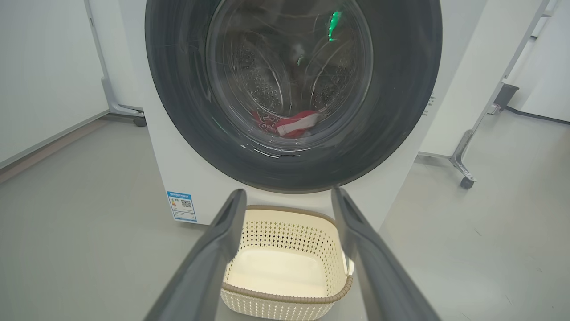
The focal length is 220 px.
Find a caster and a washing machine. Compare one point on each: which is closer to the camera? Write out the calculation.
Caster: pixel (468, 183), depth: about 81.7 cm
Washing machine: pixel (294, 86), depth: about 36.2 cm
Depths: 36.2 < 81.7
Answer: washing machine
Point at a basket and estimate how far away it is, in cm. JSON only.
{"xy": [287, 277], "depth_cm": 47.4}
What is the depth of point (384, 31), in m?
0.271
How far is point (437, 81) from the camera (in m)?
0.317
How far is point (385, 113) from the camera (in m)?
0.315
